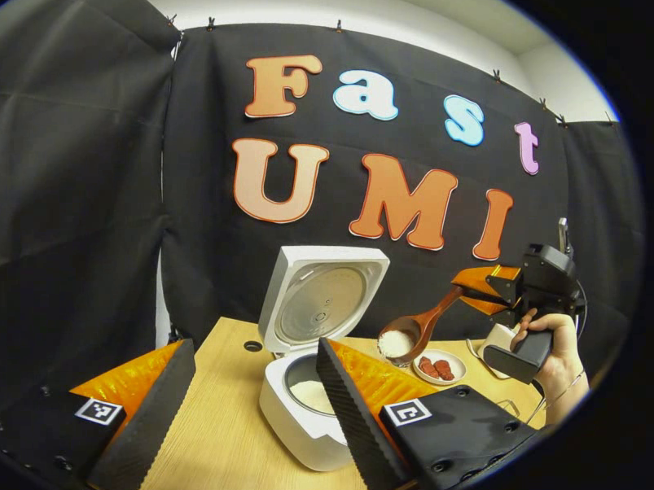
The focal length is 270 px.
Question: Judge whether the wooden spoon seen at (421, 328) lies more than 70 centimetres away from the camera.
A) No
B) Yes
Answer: A

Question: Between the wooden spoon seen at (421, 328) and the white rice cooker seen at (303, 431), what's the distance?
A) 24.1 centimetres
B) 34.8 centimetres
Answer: A

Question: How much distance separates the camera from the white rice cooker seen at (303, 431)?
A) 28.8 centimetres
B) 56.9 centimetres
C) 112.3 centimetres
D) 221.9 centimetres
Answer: A

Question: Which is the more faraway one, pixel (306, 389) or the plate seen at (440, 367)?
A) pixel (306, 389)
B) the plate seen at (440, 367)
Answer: B

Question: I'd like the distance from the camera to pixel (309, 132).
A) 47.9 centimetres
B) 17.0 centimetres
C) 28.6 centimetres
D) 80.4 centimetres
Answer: D

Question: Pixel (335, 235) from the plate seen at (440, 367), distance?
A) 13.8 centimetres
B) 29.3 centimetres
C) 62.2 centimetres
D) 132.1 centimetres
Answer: C

